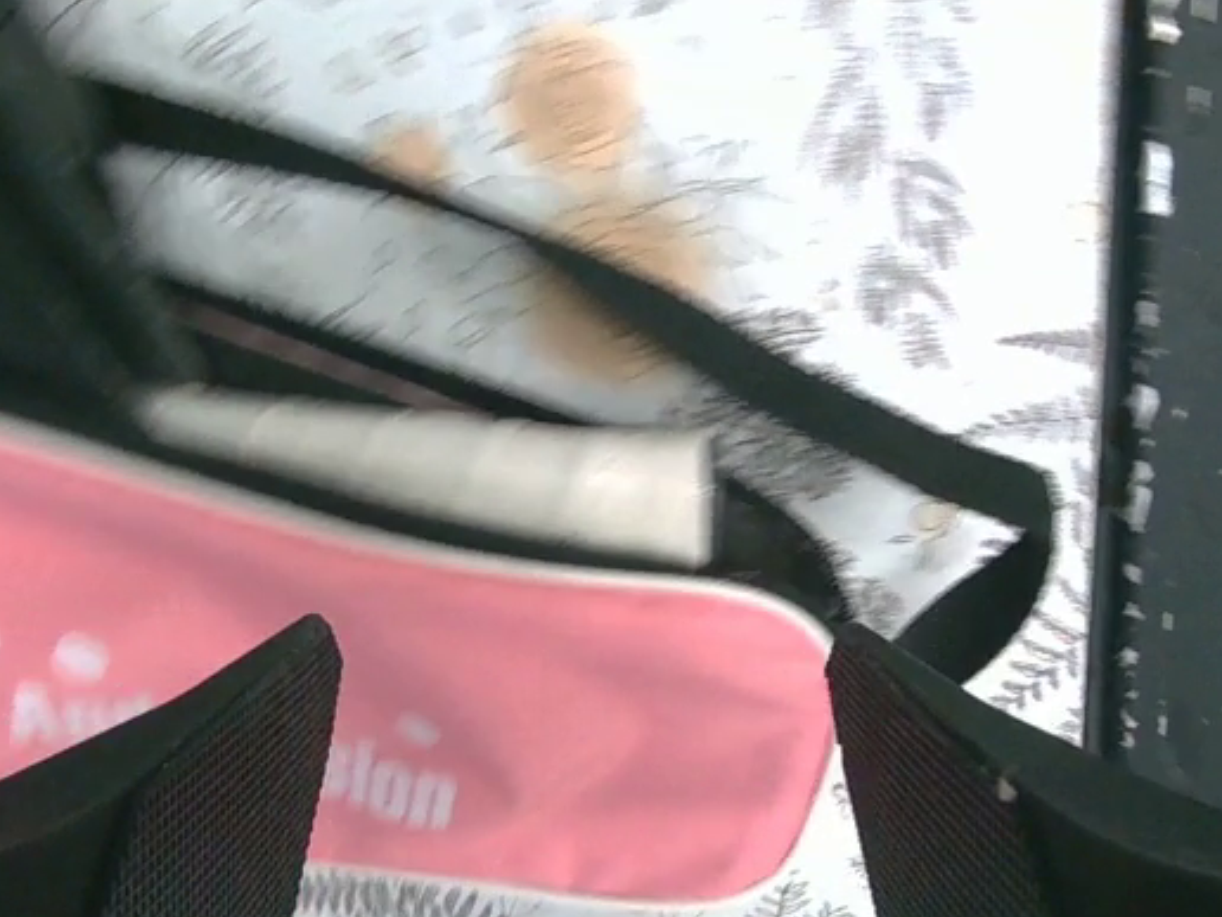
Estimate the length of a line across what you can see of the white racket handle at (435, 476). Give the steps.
True size ≈ 10.2 cm
Endpoints: (217, 457), (714, 502)
Apparent size = sqrt((714 - 217)^2 + (502 - 457)^2) = 499 px
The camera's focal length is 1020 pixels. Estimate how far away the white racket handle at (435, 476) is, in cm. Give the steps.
Depth = focal length * true size / apparent size = 1020 * 10.2 / 499 = 20.8 cm
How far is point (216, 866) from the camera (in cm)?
10.0
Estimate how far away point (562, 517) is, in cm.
20.9
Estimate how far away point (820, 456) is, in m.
0.24
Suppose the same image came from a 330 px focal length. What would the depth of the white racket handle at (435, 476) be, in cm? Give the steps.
Depth = focal length * true size / apparent size = 330 * 10.2 / 499 = 6.7 cm
